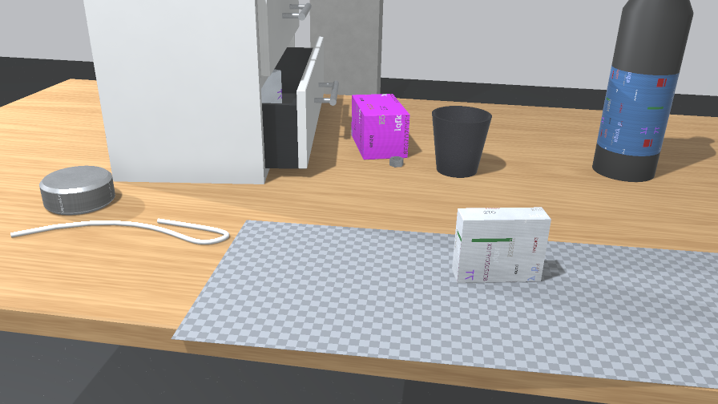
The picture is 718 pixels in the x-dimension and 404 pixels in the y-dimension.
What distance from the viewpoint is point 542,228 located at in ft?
1.989

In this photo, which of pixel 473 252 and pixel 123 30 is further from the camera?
pixel 123 30

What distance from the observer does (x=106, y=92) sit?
0.797 metres

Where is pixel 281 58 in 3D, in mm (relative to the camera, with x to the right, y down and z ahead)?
(-151, -279, 1193)

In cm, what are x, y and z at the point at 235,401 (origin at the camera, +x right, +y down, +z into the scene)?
(-34.0, 55.2, 168.9)

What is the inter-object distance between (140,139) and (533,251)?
0.531m

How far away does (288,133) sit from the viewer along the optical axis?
0.844 meters

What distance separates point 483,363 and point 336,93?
59.8cm

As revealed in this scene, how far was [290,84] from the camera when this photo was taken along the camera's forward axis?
3.985 feet

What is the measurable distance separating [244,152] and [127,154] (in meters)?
0.160

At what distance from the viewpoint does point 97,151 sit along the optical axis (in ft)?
3.140

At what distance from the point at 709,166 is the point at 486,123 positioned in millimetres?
382

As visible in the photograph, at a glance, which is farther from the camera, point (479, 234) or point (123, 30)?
point (123, 30)

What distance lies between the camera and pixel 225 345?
1.813ft

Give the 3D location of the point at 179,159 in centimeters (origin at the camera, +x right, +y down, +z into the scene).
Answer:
(-24.5, -5.9, 83.6)

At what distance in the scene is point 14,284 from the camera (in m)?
0.612

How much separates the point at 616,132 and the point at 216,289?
23.56 inches

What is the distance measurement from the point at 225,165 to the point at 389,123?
9.98 inches

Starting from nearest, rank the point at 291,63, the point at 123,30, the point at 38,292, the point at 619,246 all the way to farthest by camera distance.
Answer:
the point at 38,292
the point at 619,246
the point at 123,30
the point at 291,63

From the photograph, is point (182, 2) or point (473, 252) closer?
point (473, 252)

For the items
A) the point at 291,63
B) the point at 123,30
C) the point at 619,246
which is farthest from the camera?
the point at 291,63

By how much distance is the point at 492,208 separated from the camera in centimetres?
62.0

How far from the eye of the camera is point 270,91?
1036 mm
